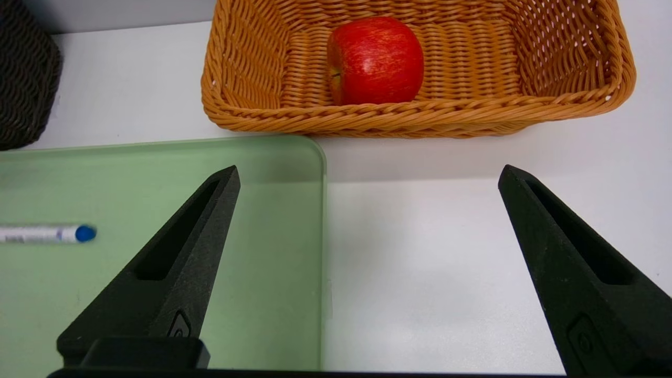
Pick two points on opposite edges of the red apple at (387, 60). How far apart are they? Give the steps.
Physical size ≈ 7.5 cm
Edges: (327, 62), (423, 59)
Apparent size = √((423 − 327)² + (62 − 59)²) = 96 px
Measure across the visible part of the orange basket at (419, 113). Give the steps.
Physical size ≈ 29.6 cm
Edges: (203, 69), (635, 69)
Apparent size = 635 − 203 = 432 px
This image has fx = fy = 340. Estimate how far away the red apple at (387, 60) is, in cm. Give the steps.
Depth = focal length × physical size ÷ apparent size = 340 × 7.5 ÷ 96 = 26.6 cm
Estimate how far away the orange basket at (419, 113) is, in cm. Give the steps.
Depth = focal length × physical size ÷ apparent size = 340 × 29.6 ÷ 432 = 23.3 cm
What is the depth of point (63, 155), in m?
0.35
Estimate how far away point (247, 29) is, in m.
0.30
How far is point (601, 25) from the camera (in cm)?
23.5
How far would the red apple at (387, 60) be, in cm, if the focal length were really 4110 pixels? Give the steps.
Depth = focal length × physical size ÷ apparent size = 4110 × 7.5 ÷ 96 = 321.1 cm
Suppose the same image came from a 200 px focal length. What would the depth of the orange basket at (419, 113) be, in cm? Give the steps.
Depth = focal length × physical size ÷ apparent size = 200 × 29.6 ÷ 432 = 13.7 cm
